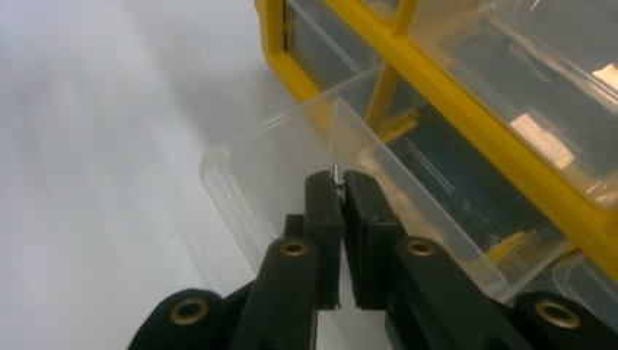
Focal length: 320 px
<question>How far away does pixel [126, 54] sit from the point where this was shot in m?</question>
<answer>0.311 m</answer>
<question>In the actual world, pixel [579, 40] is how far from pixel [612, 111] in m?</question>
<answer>0.026 m</answer>
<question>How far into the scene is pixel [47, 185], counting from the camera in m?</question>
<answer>0.239 m</answer>
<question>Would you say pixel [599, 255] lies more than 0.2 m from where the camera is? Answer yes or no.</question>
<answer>no</answer>
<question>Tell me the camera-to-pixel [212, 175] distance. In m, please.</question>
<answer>0.139 m</answer>
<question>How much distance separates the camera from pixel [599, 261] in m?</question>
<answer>0.116 m</answer>
